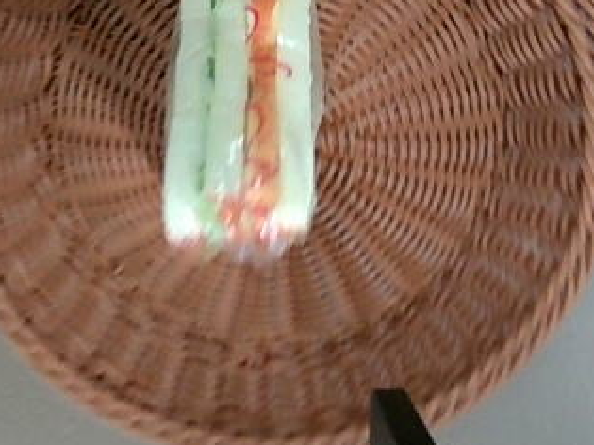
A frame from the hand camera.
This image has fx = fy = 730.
(1) Please estimate how far the basket located at x=449, y=66 lies from the spot at pixel x=423, y=221. Measure in inches. A rough figure will do.
Solution: 3 in.
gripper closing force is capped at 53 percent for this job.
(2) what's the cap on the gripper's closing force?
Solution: it's capped at 53 percent.
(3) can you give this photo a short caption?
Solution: a wrapped item in a woven basket
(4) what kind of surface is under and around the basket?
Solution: a plain grey surface
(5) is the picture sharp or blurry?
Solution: it's fairly blurry and low-res, with fine details smeared.
